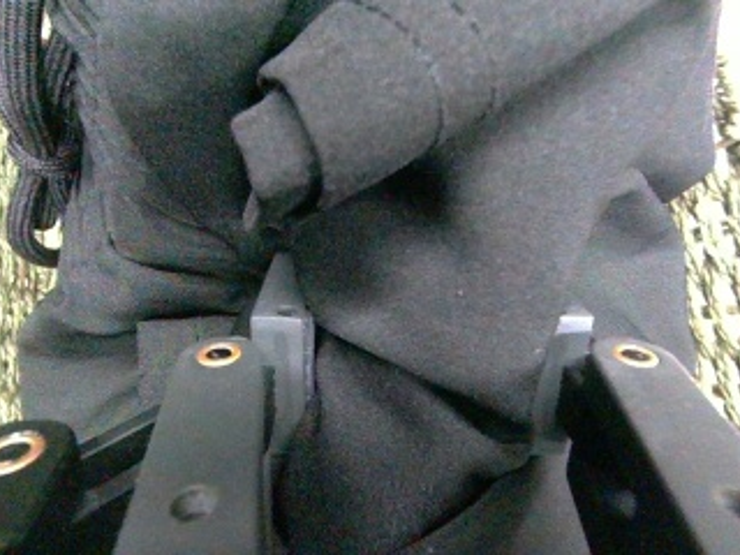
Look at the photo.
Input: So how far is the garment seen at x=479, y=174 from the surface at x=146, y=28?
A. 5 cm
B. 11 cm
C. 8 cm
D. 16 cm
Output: A.
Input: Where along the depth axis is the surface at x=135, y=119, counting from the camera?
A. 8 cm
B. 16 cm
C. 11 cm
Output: A.
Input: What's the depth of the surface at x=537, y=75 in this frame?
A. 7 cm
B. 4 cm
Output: A.
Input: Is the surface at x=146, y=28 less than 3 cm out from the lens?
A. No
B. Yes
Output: A.
